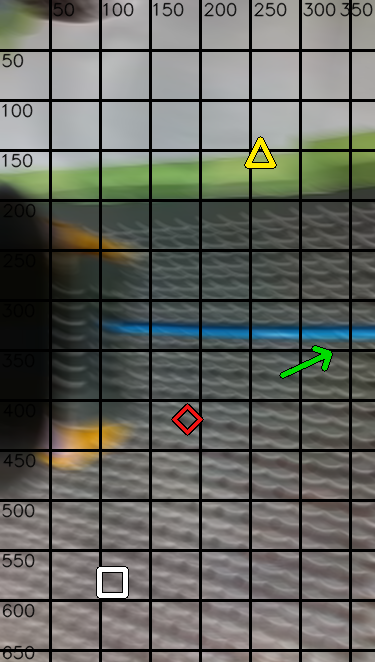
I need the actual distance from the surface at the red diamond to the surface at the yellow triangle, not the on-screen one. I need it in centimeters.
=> 23.9
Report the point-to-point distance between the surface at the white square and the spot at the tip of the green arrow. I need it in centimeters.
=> 23.1
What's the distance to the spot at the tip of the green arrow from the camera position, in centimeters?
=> 33.2
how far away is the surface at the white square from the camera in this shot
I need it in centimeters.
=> 35.0
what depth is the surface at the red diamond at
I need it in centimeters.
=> 36.4
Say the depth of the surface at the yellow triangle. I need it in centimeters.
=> 41.2
